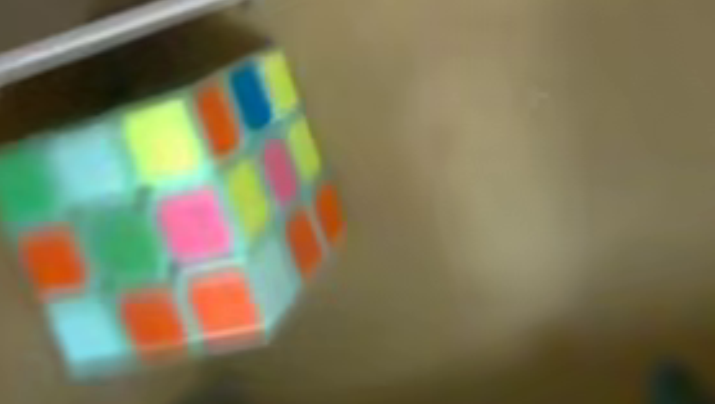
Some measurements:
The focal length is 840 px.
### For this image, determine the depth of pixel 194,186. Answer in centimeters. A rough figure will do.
I'd say 18 centimeters.

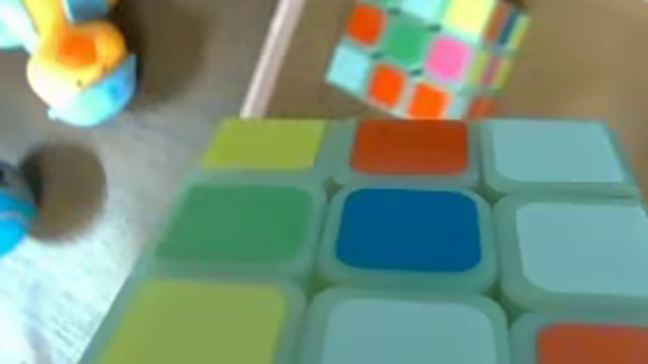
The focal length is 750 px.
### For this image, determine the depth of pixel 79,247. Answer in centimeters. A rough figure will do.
I'd say 47 centimeters.

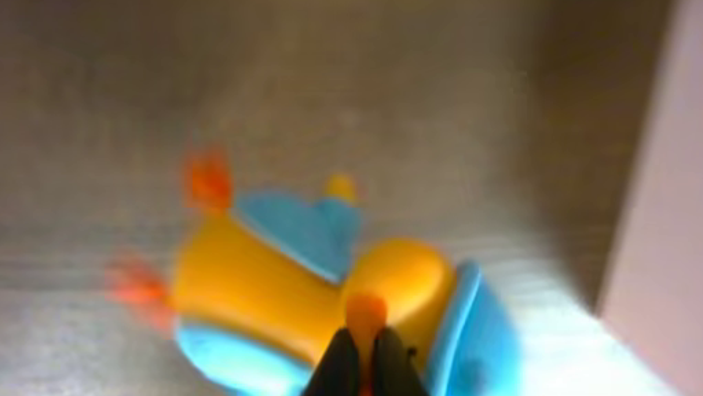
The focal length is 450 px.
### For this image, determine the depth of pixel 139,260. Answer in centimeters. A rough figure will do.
I'd say 23 centimeters.

